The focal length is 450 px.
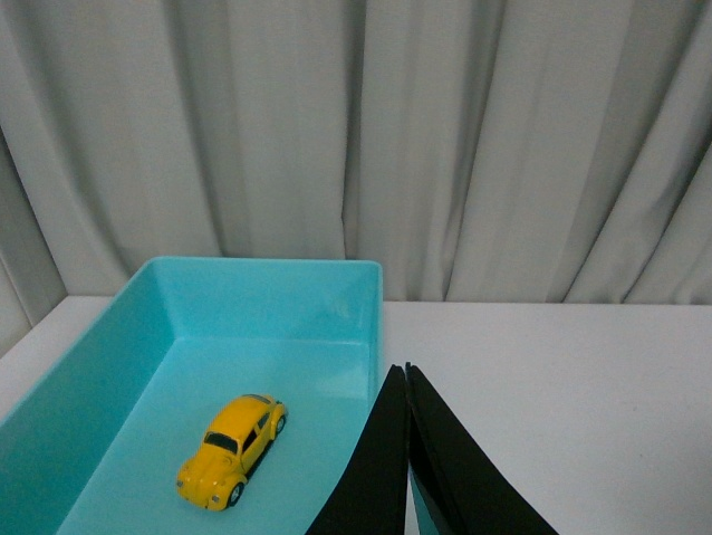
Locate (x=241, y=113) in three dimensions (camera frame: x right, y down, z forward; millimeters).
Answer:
(-111, -149, 432)

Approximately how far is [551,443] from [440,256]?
22.9cm

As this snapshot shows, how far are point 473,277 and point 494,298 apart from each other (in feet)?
0.160

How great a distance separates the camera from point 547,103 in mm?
417

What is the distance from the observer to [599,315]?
0.554m

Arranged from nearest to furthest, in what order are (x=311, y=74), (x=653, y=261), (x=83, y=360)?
(x=83, y=360) → (x=311, y=74) → (x=653, y=261)

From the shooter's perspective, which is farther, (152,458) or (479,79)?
(479,79)

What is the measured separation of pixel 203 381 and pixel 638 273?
1.723ft

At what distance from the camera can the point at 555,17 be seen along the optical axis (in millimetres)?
378

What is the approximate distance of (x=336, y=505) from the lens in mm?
61

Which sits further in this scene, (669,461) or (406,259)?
(406,259)

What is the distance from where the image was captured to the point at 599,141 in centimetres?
45.2

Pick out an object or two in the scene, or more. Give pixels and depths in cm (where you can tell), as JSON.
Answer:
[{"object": "turquoise bin", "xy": [268, 293]}, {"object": "yellow beetle toy", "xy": [231, 450], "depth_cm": 33.1}]

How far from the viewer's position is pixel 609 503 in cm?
34.9

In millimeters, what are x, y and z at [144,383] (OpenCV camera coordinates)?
(-207, 114, 432)

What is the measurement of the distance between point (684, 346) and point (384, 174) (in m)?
0.398

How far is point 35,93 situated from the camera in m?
0.421

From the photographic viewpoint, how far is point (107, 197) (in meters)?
0.505
